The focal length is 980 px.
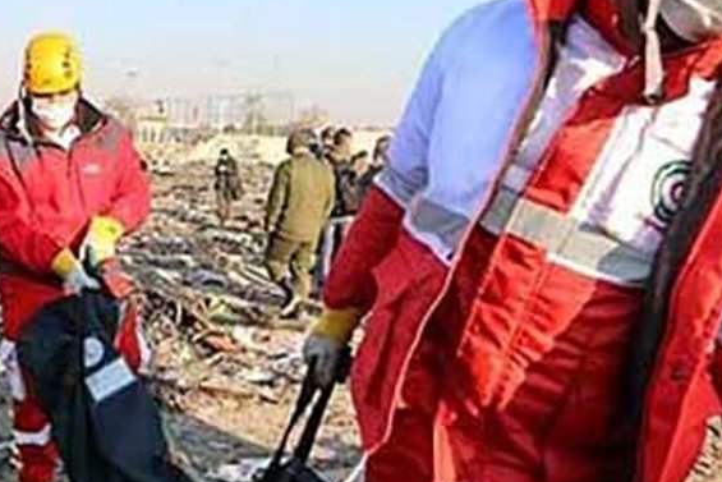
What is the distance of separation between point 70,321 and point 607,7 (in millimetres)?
2280

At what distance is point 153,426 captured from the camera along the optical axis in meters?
3.23

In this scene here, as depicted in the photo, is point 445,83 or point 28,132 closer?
point 445,83

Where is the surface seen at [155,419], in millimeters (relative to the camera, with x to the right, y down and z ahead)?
(-696, 605, 3271)

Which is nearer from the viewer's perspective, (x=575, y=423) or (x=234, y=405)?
(x=575, y=423)

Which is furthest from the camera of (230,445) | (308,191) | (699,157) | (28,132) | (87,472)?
(308,191)

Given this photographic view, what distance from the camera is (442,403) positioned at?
2.06 m

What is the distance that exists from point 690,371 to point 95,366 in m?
2.07

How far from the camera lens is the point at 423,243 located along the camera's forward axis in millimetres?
2097

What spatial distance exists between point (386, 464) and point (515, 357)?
43 cm

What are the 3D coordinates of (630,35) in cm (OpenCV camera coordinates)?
(50, -39, 189)

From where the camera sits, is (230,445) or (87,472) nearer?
(87,472)

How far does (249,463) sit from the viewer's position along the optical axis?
16.5 feet

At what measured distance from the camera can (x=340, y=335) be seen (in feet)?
8.43

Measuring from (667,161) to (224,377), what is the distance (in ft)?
17.7

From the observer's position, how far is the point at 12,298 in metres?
3.73

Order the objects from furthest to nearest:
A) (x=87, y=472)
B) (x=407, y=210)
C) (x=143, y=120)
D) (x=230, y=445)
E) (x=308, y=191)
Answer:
1. (x=143, y=120)
2. (x=308, y=191)
3. (x=230, y=445)
4. (x=87, y=472)
5. (x=407, y=210)

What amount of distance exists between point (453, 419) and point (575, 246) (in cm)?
44

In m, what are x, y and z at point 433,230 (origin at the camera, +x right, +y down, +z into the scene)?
(0.15, -0.02, 2.07)

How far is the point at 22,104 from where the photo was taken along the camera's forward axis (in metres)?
3.69

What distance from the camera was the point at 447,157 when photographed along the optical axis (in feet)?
6.68

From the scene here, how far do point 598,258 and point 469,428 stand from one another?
1.44ft

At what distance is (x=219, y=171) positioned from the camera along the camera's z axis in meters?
16.3
